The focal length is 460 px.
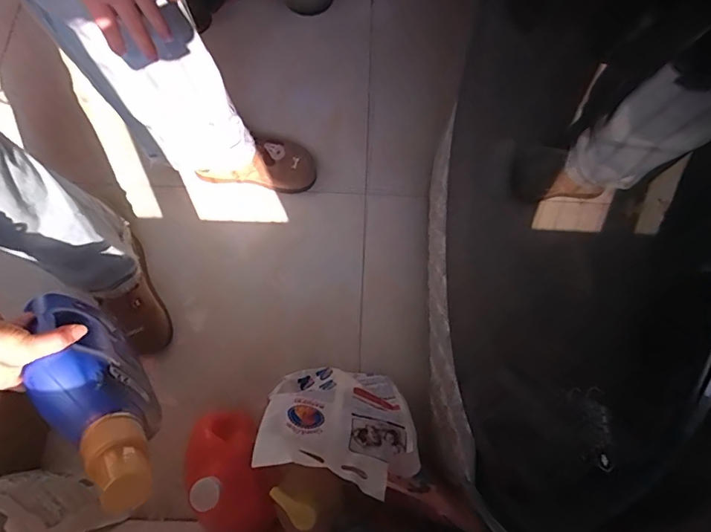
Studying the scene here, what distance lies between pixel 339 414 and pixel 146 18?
0.518m

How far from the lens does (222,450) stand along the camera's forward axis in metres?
0.586

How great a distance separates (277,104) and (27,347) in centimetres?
80.9

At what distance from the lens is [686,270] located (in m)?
0.706

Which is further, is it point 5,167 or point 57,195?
point 57,195

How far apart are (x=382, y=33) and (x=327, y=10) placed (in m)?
0.139

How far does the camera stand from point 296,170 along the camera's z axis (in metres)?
0.882

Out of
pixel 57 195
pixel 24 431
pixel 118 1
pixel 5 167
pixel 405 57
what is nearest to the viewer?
pixel 118 1

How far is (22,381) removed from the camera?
459 mm

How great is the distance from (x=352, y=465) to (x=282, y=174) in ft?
1.797

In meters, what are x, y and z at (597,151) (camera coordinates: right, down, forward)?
(0.407, -0.193, 0.774)

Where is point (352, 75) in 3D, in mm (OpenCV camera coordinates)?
(-8, -440, 1062)

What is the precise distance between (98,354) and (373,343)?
0.478 m

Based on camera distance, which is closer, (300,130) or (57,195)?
(57,195)

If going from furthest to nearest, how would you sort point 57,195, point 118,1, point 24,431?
point 24,431, point 57,195, point 118,1

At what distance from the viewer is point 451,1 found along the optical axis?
111.5 cm

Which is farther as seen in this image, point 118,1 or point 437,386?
point 437,386

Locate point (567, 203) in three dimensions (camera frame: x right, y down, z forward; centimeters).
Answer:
(35.4, -10.5, 77.1)

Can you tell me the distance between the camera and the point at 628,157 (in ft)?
2.467

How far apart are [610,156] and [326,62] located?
0.638 m

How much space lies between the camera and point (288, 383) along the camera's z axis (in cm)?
76.7

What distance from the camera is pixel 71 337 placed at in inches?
18.59

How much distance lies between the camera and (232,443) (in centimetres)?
60.4
